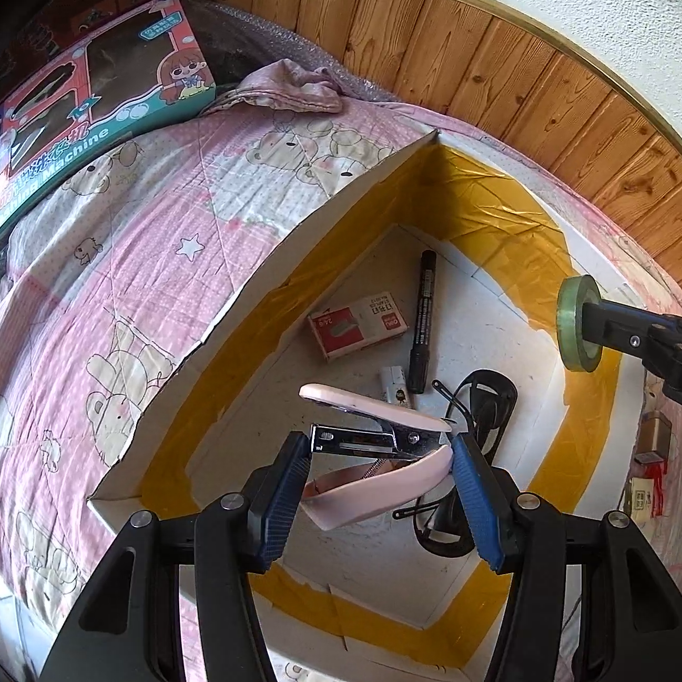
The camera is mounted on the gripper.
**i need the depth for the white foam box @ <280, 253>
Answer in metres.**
0.140

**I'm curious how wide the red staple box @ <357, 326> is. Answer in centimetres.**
3.8

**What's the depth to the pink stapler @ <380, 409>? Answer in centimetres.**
11.2

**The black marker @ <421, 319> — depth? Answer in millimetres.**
261

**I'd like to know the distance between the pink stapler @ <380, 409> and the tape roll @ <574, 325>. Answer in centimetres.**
8.9

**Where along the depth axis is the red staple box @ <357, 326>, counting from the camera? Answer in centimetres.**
24.3

